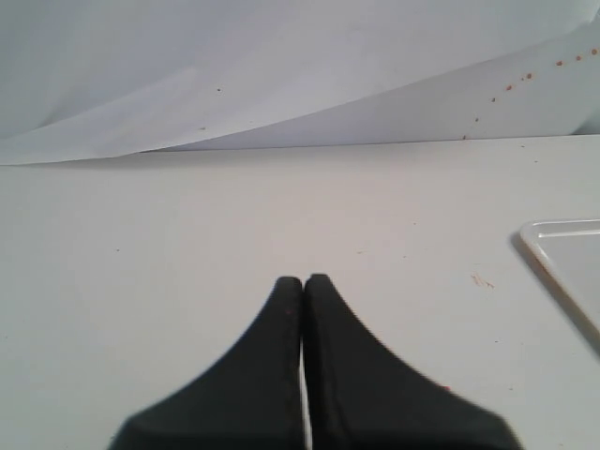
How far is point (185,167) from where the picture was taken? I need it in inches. 25.6 inches.
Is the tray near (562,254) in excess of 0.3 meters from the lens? Yep.
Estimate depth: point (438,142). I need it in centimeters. 68.8 centimeters.
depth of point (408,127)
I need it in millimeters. 676 millimeters.
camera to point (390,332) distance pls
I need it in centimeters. 36.4 centimeters.
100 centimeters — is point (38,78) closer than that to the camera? Yep.
